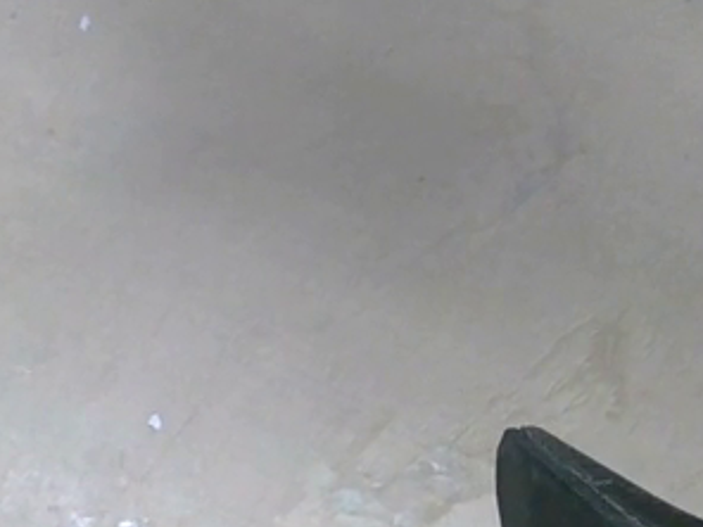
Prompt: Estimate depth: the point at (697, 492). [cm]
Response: 37.4 cm

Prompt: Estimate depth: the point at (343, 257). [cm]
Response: 39.8 cm

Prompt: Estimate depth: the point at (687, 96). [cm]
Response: 38.8 cm

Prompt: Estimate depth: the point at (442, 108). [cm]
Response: 39.9 cm

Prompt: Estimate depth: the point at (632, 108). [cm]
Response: 39.0 cm

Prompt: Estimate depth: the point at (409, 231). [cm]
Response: 39.6 cm

